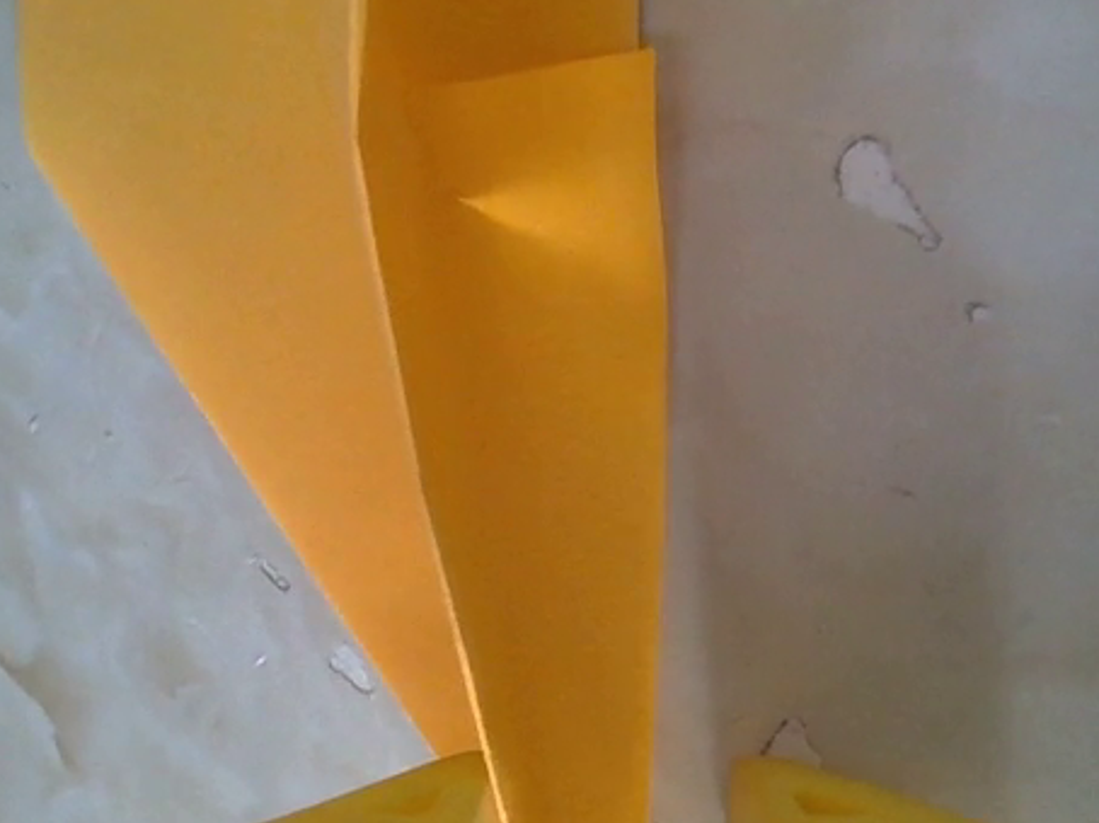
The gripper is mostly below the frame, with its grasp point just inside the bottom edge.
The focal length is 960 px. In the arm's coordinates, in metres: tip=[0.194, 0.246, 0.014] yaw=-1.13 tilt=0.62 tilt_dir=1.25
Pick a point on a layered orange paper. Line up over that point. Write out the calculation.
Layered orange paper: at (337, 85)
Spot straight below the gripper: (642, 784)
Offset right in the picture ≈ -0.039 m
Offset up in the picture ≈ 0.077 m
Picture right, in the arm's axes = (cos(yaw), sin(yaw)) = (cos(-1.13), sin(-1.13)) = (0.427, -0.904)
Picture up, in the arm's axes = (-sin(yaw), cos(yaw)) = (0.904, 0.427)
Move = offset right × picture right + offset up × picture up = -0.039 × (0.427, -0.904) + 0.077 × (0.904, 0.427) = (0.053, 0.068) m
Target = tip + move = (0.194, 0.246) + (0.053, 0.068) = (0.247, 0.314) m
Distance to move = √(0.053² + 0.068²) = 0.086 m
Already lined up (within 0.02 m)? 0.086 ≥ 0.02, so no
